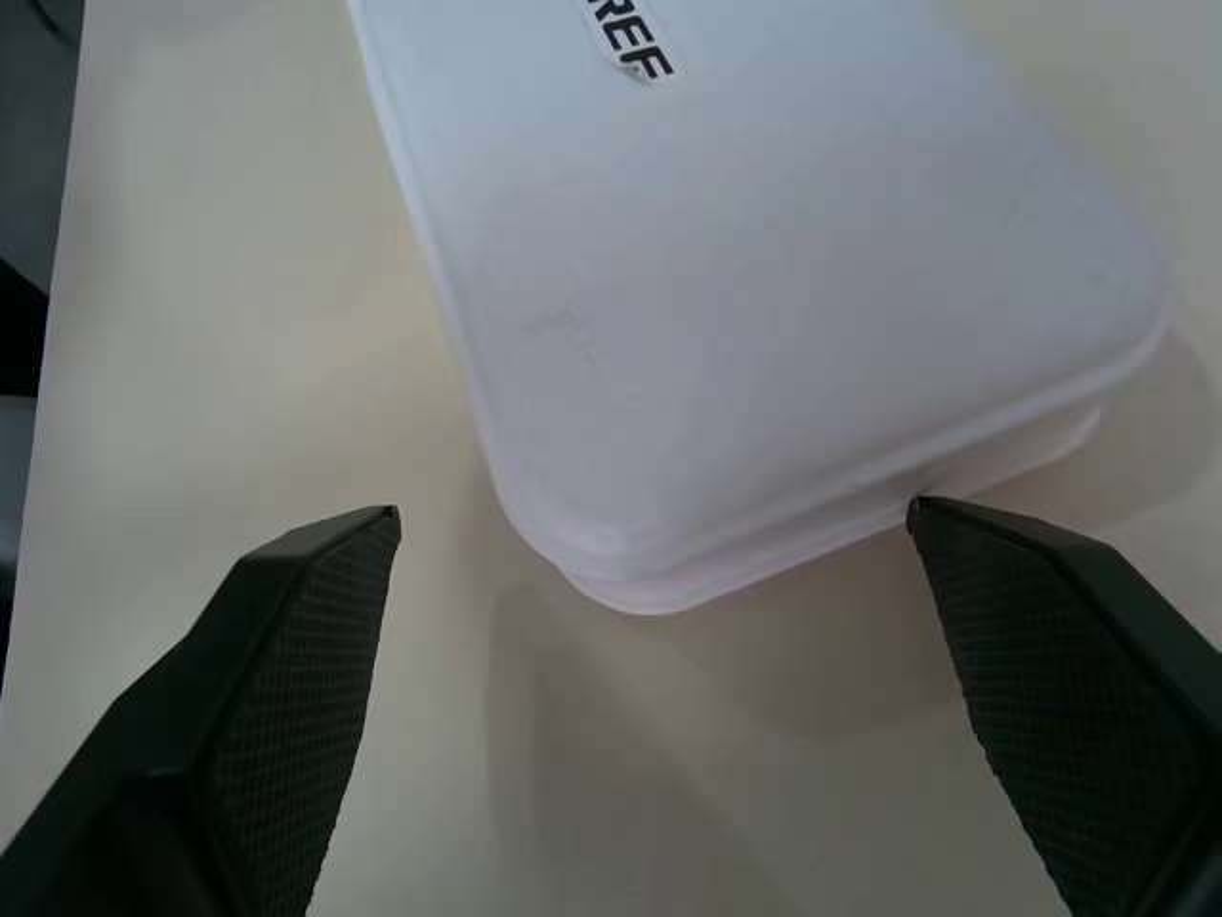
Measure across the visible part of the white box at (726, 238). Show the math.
Actual size ≈ 8.6 cm
Opposite edges: (450, 326), (1058, 134)
Size in the image = sqrt((1058 - 450)^2 + (326 - 134)^2) = 638 px
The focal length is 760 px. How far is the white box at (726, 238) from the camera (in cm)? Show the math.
Depth = focal length * actual size / size in the image = 760 * 8.6 / 638 = 10.2 cm
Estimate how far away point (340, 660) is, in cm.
8.0
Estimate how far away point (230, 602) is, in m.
0.066
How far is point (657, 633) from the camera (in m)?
0.113
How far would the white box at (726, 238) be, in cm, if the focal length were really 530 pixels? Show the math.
Depth = focal length * actual size / size in the image = 530 * 8.6 / 638 = 7.1 cm
